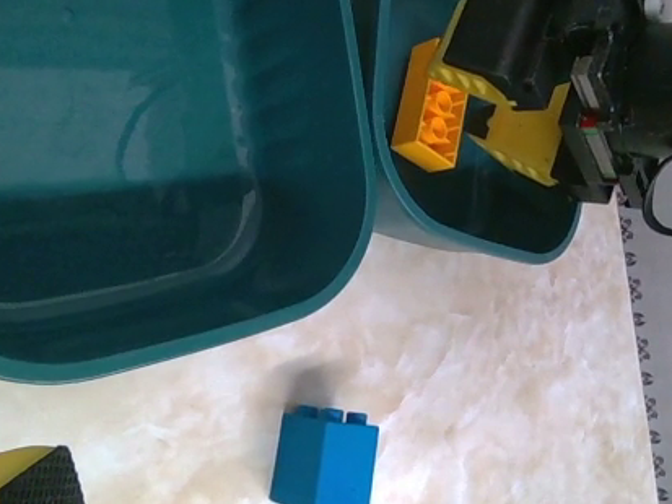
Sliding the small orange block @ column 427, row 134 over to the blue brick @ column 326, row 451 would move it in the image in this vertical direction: down.
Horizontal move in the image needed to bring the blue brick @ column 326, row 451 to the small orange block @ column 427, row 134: right.
